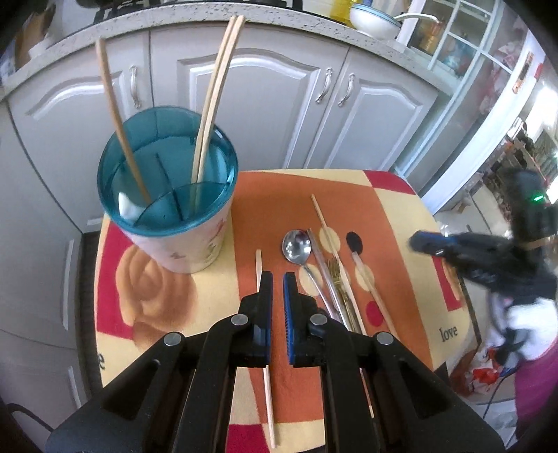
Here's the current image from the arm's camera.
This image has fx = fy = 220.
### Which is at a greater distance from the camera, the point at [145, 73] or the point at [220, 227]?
the point at [145, 73]

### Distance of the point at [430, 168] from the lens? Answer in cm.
80.2 centimeters

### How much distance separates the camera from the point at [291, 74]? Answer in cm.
40.4 centimeters

